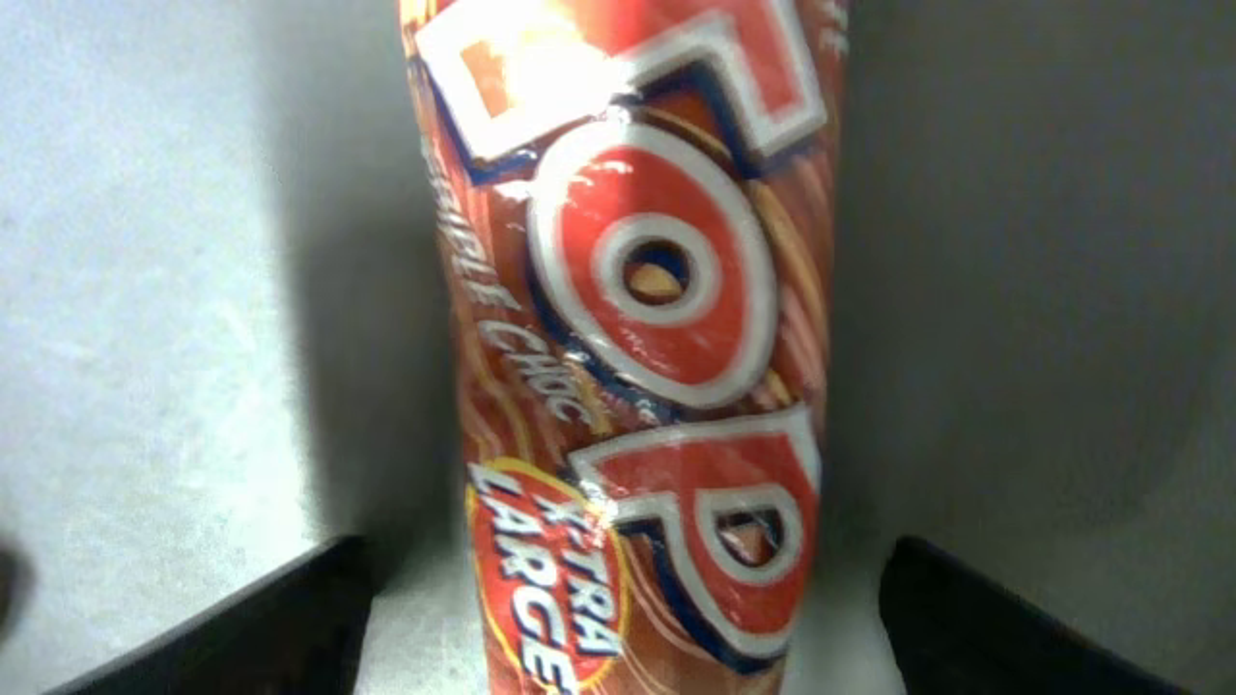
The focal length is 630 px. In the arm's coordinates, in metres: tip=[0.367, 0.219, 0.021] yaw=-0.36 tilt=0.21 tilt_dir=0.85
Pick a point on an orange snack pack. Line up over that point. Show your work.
Orange snack pack: at (628, 116)
Going straight down, the gripper lands at: (616, 569)
Offset right in the image ≈ -0.001 m
Offset up in the image ≈ 0.063 m
Image right, in the arm's axes = (cos(yaw), sin(yaw)) = (cos(-0.36), sin(-0.36)) = (0.936, -0.352)
Image up, in the arm's axes = (-sin(yaw), cos(yaw)) = (0.352, 0.936)
Move = offset right × image right + offset up × image up = -0.001 × (0.936, -0.352) + 0.063 × (0.352, 0.936) = (0.021, 0.059) m
New position = tip + move = (0.367, 0.219) + (0.021, 0.059) = (0.388, 0.278) m
Length of the move = √(0.021² + 0.059²) = 0.063 m
Lined up to begin with (within 0.02 m)? 0.063 ≥ 0.02, so no
